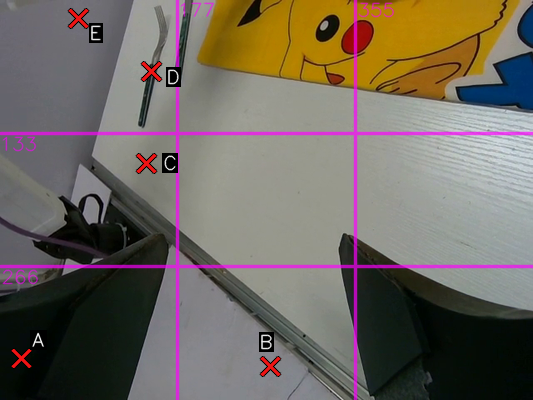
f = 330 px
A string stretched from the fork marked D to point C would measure 0.173 m.
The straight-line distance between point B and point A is 0.350 m.
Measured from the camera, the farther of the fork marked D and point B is the fork marked D.
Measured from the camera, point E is 0.681 m away.
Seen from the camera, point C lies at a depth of 0.597 m.
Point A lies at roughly 0.062 m from the camera.
